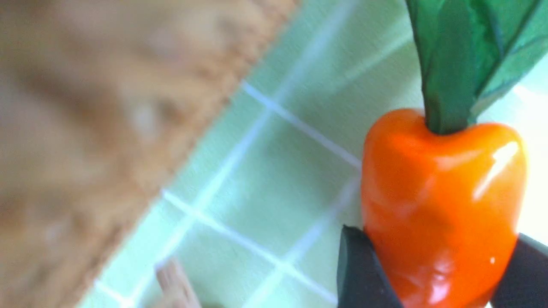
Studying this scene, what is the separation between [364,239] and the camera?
104 mm

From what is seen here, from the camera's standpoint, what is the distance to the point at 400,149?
0.088 metres

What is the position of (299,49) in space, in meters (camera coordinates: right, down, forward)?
(0.008, -0.037, 0.130)

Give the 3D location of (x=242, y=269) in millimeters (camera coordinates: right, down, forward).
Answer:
(-14, 44, 152)

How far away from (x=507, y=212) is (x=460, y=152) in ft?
0.058

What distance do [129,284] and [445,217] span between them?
0.124 m

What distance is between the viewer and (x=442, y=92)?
0.081 metres

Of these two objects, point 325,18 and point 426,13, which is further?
point 325,18

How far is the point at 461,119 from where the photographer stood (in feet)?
0.271

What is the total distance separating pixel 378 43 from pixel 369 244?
6.7 cm

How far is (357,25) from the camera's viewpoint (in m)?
0.127

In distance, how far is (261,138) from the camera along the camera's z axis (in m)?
0.139

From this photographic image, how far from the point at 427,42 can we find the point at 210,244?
10.7 centimetres

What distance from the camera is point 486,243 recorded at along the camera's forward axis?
0.087m

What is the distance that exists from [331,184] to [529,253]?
63 millimetres

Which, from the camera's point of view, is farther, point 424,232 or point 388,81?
point 388,81

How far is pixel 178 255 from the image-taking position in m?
0.152

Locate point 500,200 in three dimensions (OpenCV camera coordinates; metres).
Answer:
(0.048, 0.009, 0.083)

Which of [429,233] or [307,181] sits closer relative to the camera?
[429,233]

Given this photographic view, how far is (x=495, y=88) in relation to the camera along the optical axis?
7.7 cm
